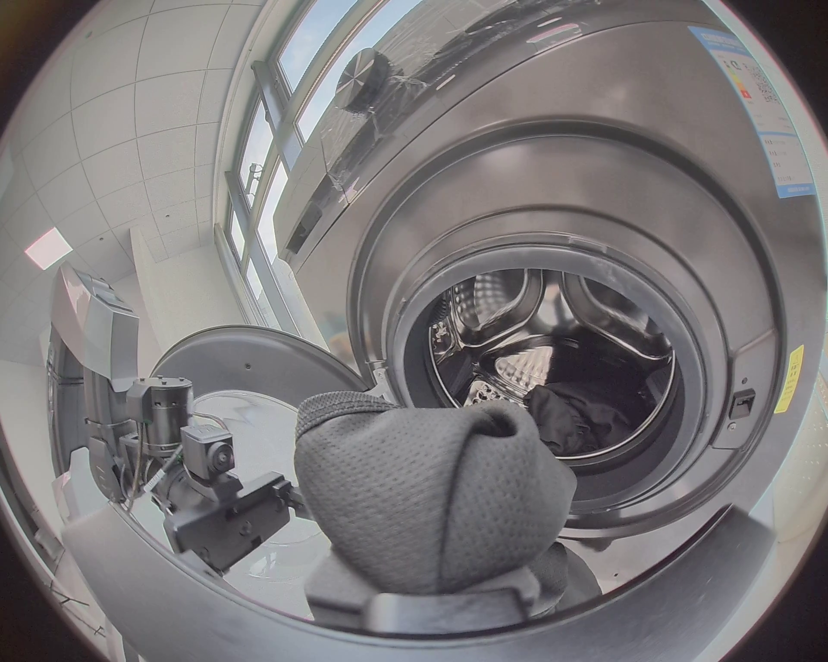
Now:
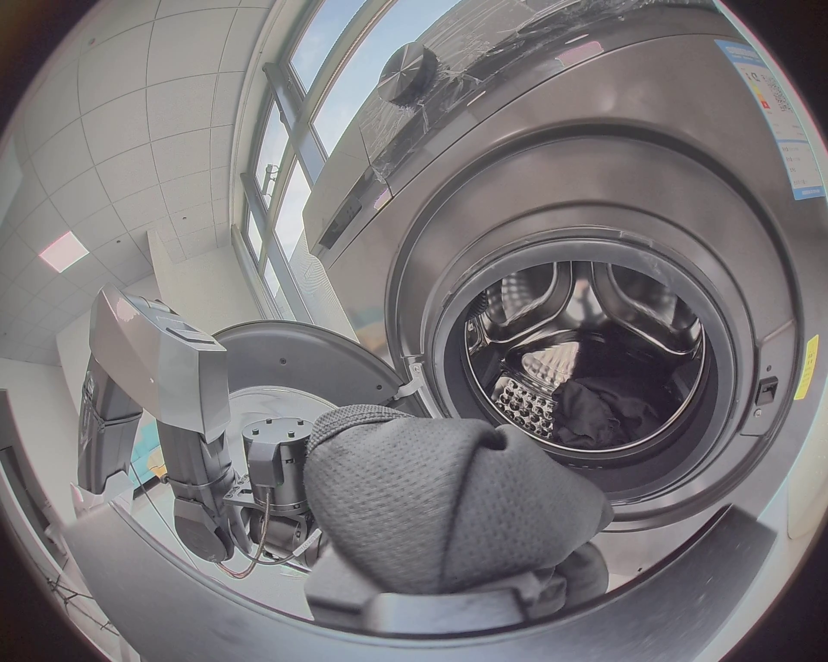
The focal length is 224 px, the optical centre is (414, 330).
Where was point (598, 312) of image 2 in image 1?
[569, 317]
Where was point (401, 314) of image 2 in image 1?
[363, 320]
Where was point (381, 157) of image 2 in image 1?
[337, 164]
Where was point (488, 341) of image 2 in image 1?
[462, 346]
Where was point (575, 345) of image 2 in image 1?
[548, 350]
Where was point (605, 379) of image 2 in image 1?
[576, 385]
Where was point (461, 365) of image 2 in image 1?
[425, 371]
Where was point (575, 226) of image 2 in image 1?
[525, 231]
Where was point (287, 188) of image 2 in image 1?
[270, 188]
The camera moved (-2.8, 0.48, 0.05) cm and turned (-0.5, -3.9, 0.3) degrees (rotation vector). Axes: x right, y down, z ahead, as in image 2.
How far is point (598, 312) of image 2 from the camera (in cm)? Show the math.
Match in image 1: (569, 317)
Lens distortion: too large to triangulate
Depth ≈ 34.3 cm
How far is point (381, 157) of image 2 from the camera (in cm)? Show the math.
Match in image 1: (337, 164)
Lens distortion: too large to triangulate
Depth ≈ 17.2 cm
